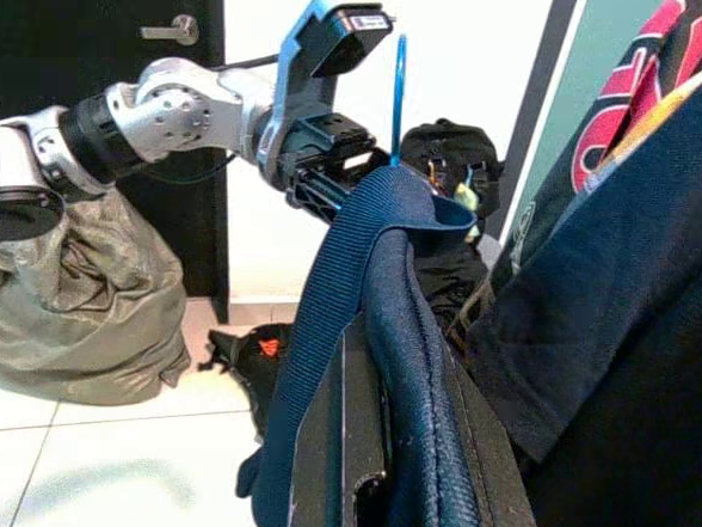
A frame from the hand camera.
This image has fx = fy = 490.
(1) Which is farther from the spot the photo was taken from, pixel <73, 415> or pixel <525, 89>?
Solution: Pixel <525, 89>
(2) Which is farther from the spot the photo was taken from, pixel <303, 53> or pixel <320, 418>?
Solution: Pixel <303, 53>
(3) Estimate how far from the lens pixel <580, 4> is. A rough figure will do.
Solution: Approx. 1107 millimeters
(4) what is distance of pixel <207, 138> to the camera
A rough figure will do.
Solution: Approx. 344 millimeters
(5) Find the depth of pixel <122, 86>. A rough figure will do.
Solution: Approx. 330 millimeters
